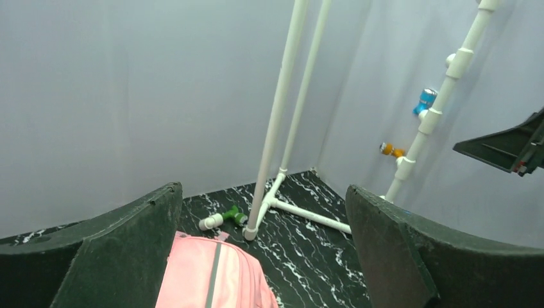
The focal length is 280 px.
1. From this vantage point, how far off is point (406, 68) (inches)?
around 34.5 in
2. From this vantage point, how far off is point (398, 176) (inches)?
around 31.7 in
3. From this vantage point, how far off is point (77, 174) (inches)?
around 29.3 in
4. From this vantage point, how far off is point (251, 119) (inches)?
around 38.0 in
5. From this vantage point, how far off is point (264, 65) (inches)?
around 34.7 in
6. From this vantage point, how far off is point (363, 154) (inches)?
around 42.1 in
